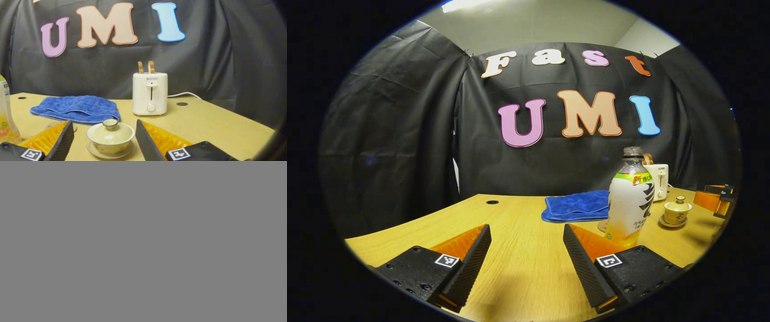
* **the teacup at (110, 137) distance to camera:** 18.5 centimetres
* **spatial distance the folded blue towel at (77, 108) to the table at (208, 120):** 45.0 centimetres
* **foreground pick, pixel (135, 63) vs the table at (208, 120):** the table at (208, 120)
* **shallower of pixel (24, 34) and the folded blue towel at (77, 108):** the folded blue towel at (77, 108)
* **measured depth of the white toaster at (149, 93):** 43.4 centimetres
